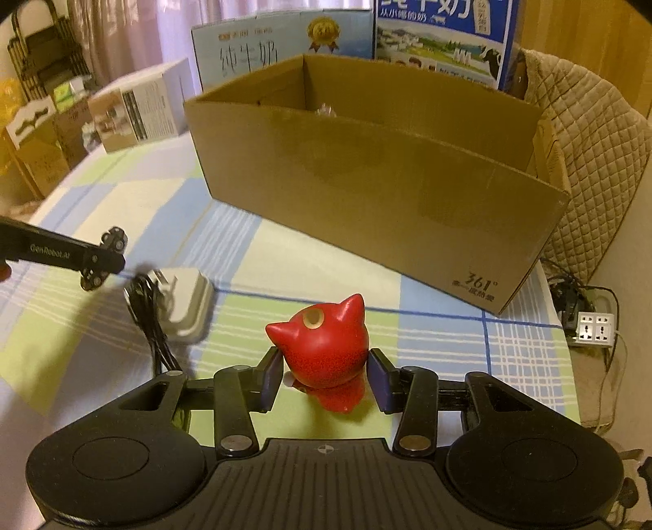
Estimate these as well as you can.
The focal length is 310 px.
* **deeper of the white charger at pixel (186,291) and the cardboard box at pixel (417,181):** the white charger
* **the red plastic cat figurine at pixel (322,343) aperture needed:** 37 millimetres
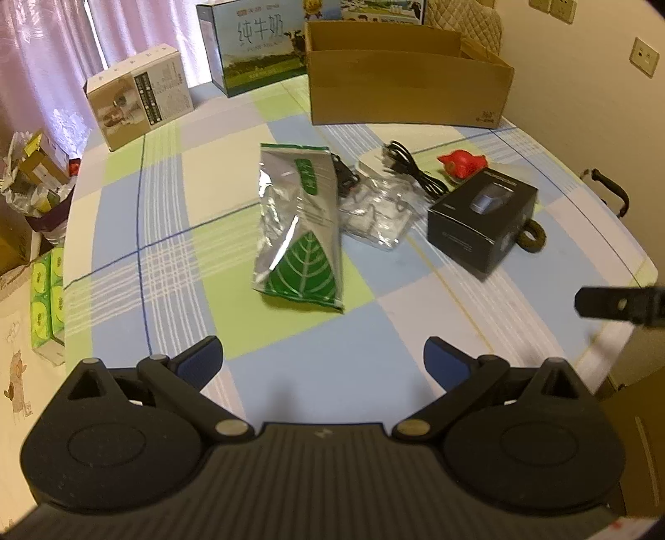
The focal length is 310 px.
* **deeper of the silver tea bag at pixel (299,250) and the cardboard box at pixel (375,74):** the cardboard box
* **the silver tea bag at pixel (299,250) aperture needed:** 79 millimetres
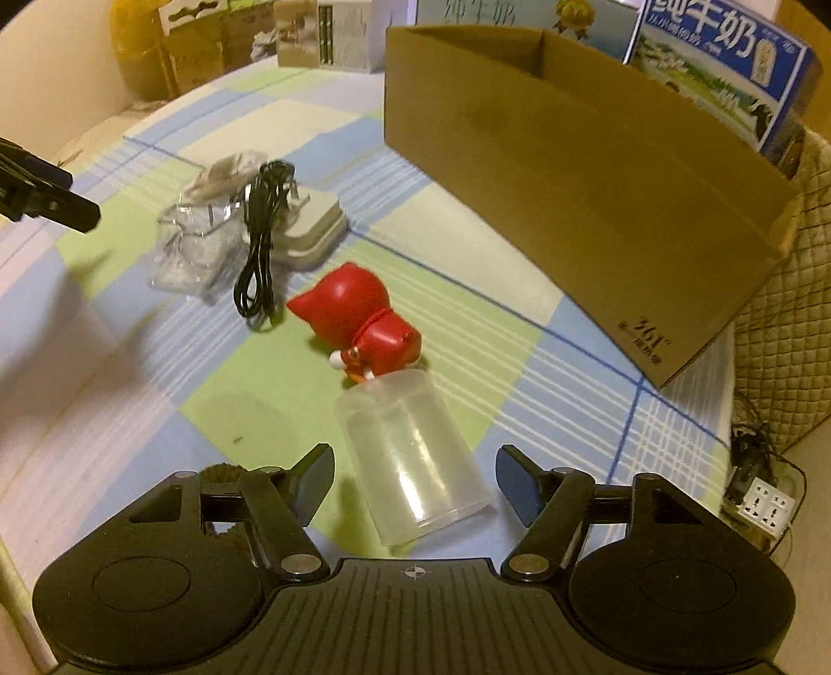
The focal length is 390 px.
* **deeper of the red figurine at pixel (347,310) and the translucent plastic cup at pixel (419,476):** the red figurine
* **the translucent plastic cup at pixel (419,476) aperture needed:** 50 millimetres
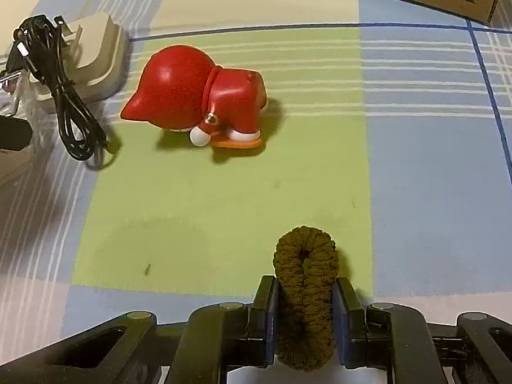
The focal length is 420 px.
* **the red figurine at pixel (185,92) aperture needed:** 36 millimetres
